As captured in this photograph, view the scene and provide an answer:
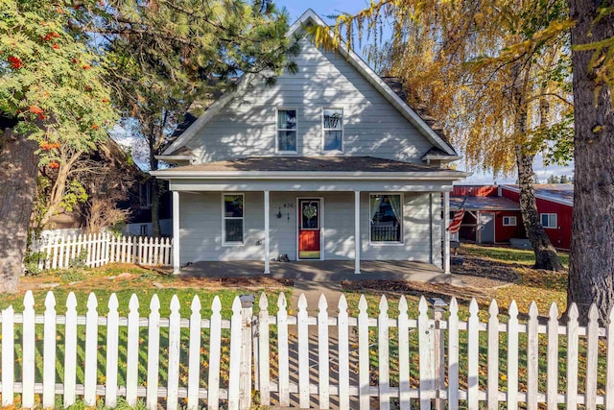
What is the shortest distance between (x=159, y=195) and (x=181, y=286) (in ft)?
32.3

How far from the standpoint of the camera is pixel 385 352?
312cm

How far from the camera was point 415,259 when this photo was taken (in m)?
10.7

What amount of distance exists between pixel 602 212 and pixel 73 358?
22.0 ft

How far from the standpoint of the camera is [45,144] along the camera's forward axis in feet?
13.6

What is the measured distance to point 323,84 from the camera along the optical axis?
35.7ft

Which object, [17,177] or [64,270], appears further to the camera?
[64,270]

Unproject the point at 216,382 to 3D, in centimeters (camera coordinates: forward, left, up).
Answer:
(309, 86, -168)

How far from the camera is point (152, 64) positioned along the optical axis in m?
8.29

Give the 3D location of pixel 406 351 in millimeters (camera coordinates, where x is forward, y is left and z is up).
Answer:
(3045, -923, -1365)

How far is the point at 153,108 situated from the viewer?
858 centimetres

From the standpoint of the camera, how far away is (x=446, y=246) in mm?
9094

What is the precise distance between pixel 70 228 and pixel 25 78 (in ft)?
35.8

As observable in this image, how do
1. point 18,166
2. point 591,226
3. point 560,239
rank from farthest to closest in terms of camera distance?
point 560,239, point 18,166, point 591,226

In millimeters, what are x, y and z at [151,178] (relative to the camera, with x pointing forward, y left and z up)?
(16312, 7767, 1338)

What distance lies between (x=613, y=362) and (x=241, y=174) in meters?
7.63

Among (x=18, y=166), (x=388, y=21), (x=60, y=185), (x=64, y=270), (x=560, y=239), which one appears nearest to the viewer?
(x=388, y=21)

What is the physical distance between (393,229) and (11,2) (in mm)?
10055

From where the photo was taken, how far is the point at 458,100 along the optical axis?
1299cm

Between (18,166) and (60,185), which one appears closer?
(18,166)

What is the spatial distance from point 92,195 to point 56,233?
210 cm

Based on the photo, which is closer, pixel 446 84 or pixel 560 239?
pixel 446 84

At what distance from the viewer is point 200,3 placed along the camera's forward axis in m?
7.22
